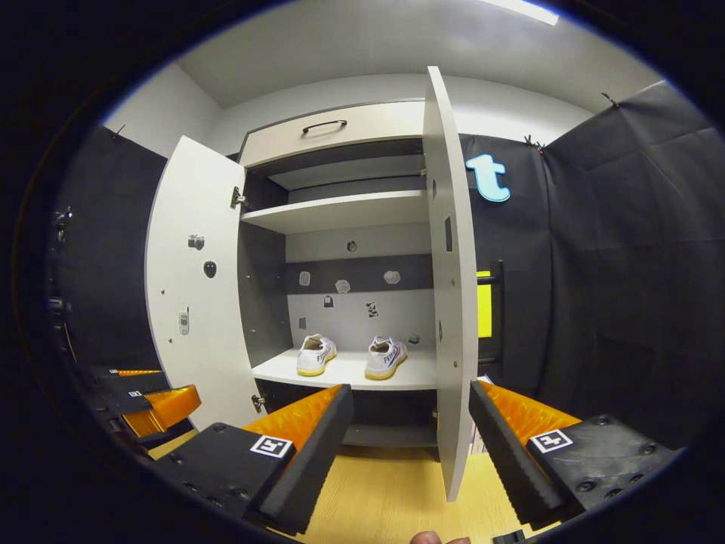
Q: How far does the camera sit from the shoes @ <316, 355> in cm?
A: 54.7
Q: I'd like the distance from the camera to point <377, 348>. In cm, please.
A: 57.3
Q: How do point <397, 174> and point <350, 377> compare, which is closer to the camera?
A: point <350, 377>
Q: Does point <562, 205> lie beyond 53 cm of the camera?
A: yes
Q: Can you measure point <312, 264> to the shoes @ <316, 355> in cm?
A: 36.9
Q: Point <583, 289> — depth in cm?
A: 71.1
